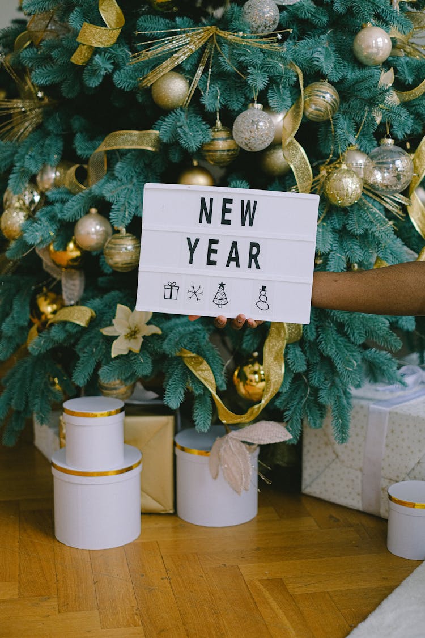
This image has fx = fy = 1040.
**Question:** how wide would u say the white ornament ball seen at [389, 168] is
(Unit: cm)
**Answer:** I'd estimate 9.0 centimetres.

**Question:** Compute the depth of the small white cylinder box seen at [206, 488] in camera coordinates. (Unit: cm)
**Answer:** Close to 211.9 centimetres.

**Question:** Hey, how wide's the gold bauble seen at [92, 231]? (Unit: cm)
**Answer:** Around 7.4 centimetres across.

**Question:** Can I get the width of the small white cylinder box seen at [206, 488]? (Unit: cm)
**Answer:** I'd say 19.1 centimetres.

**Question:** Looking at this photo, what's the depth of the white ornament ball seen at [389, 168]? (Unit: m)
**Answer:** Close to 1.953 metres.

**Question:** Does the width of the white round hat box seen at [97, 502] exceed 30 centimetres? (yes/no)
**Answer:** No.

